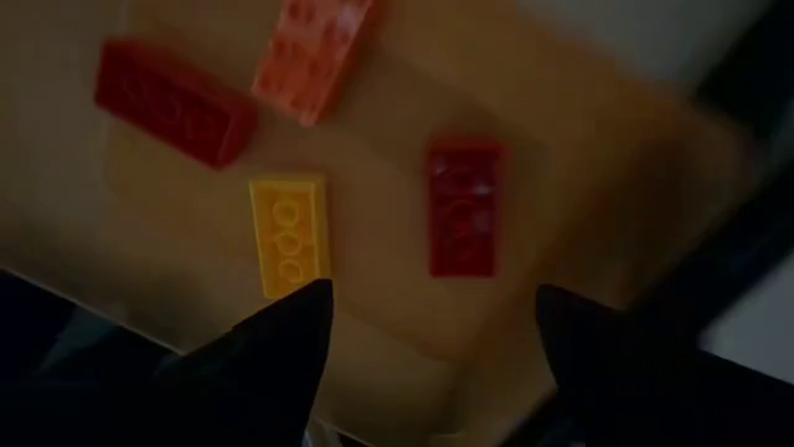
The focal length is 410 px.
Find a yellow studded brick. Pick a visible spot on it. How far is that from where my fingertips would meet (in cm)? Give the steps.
Where the fingertips would meet: pixel (440, 295), depth ≈ 10.9 cm
Yellow studded brick: pixel (289, 234), depth ≈ 20.0 cm
Ahead = object depth − fingertip depth = 20.0 − 10.9 = 9.1 cm
Right of the fingertips ≈ -6.6 cm
Down from the fingertips ≈ -1.5 cm
Distance = √(ahead² + right² + down²) = √(9.1² + (-6.6)² + (-1.5)²) = 11.3 cm
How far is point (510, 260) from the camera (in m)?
0.216
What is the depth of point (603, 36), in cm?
17.1
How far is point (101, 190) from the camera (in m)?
0.233
